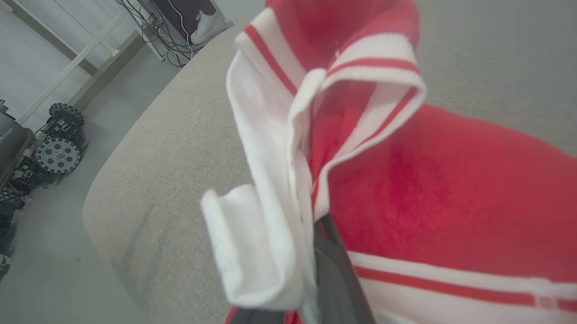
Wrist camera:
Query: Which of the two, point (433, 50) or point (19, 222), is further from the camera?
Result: point (19, 222)
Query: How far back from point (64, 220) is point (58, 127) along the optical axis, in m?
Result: 0.27m
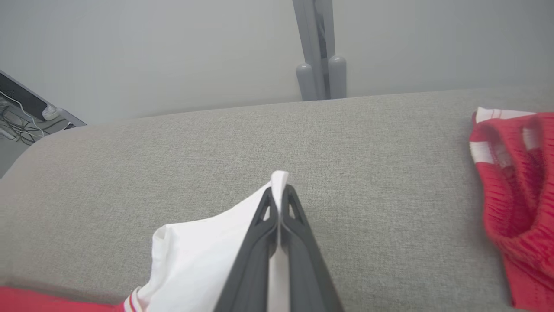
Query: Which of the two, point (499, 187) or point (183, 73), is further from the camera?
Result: point (183, 73)
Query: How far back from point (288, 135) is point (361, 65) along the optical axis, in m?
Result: 0.23m
